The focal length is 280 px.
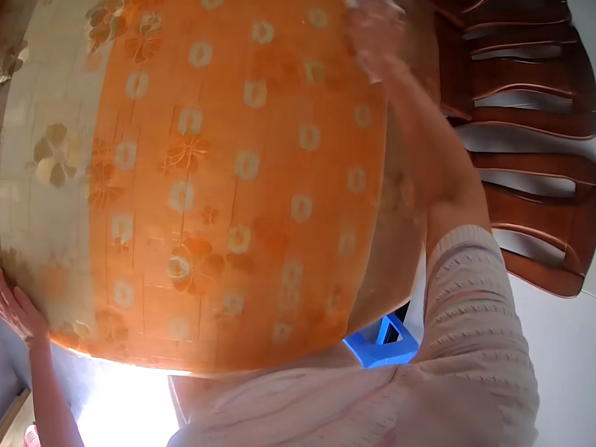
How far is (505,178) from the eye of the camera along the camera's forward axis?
2.617 ft

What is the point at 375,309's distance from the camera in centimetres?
44.5

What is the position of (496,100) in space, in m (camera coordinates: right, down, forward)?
(0.815, -0.476, 0.828)

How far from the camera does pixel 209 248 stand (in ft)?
1.148

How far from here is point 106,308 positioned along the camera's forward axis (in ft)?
1.039

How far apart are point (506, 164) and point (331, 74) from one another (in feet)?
2.800

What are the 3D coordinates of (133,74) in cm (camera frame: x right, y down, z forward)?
(-20.9, -19.9, 28.3)

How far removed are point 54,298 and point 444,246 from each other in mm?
495

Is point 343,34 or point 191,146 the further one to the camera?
point 343,34

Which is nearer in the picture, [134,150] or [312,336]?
[134,150]

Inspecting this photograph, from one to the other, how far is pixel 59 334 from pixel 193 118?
1.301 feet

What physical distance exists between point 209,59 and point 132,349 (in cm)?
43.6

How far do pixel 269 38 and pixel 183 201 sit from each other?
0.257m

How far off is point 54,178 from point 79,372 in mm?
1398

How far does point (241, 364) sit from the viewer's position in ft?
1.299

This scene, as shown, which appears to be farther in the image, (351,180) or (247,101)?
(351,180)

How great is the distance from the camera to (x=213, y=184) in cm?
33.7

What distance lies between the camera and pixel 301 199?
37.9 cm

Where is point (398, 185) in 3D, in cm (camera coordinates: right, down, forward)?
(15.7, -5.9, 41.3)

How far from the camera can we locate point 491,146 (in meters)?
0.827

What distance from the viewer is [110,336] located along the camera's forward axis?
32.4cm
